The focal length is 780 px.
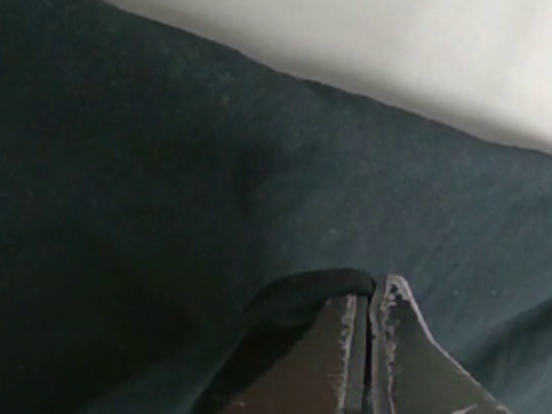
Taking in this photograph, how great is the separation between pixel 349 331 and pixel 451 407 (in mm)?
30

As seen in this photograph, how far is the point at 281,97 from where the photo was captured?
14.2 cm

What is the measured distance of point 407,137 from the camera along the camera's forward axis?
173 millimetres

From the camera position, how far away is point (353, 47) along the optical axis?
0.163m

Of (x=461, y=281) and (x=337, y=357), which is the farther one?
(x=461, y=281)

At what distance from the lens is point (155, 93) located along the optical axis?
0.416 ft

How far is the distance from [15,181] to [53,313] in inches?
1.12

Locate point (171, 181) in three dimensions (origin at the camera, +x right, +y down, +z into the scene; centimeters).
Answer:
(-1.8, -0.5, 14.2)

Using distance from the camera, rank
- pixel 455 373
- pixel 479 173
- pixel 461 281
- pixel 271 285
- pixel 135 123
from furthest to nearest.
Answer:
pixel 461 281 > pixel 479 173 > pixel 271 285 > pixel 135 123 > pixel 455 373

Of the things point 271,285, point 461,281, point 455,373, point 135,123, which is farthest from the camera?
point 461,281

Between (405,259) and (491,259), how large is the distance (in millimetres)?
43

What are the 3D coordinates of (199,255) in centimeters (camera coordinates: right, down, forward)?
(-1.5, 0.9, 15.7)

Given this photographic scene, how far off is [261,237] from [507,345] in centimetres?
15.2

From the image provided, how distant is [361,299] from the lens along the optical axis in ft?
0.429

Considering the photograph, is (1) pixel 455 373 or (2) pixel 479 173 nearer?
(1) pixel 455 373

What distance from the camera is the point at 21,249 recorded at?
0.435ft

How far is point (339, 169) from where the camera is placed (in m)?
0.166

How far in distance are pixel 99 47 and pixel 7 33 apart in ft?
0.043

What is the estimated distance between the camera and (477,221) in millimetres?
222

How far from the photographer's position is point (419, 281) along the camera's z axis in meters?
0.222

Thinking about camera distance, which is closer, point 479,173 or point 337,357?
point 337,357

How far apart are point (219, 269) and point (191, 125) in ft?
0.127

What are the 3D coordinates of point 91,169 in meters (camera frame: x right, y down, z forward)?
(-0.030, -0.006, 0.132)
